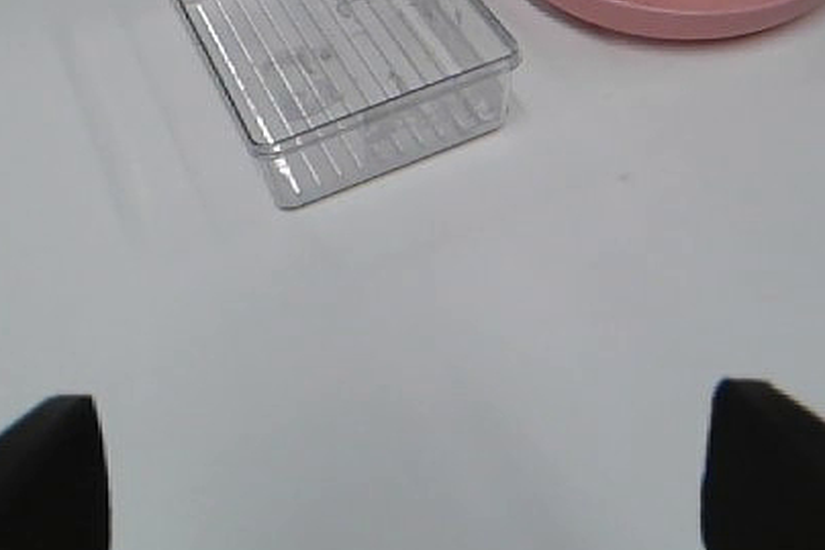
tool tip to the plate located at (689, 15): 430 mm
